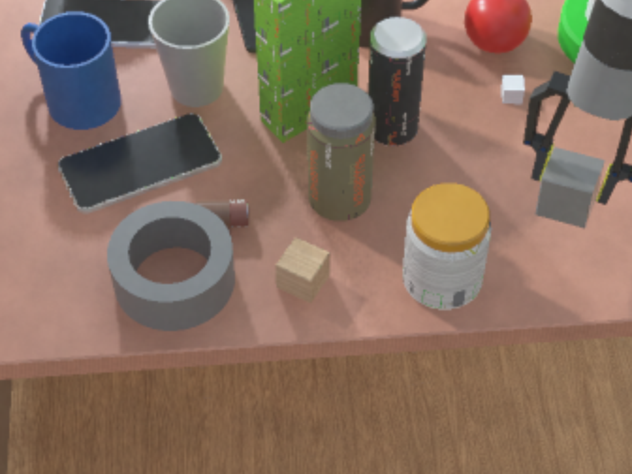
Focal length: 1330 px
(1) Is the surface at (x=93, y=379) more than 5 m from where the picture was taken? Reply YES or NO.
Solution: NO.
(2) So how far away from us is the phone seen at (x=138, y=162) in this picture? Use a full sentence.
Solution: The depth of the phone seen at (x=138, y=162) is 1.33 m.
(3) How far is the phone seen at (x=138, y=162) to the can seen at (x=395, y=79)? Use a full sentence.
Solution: As the crow flies, the phone seen at (x=138, y=162) to the can seen at (x=395, y=79) is 0.27 m.
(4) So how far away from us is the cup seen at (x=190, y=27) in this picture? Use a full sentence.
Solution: The camera is separated from the cup seen at (x=190, y=27) by 1.37 m.
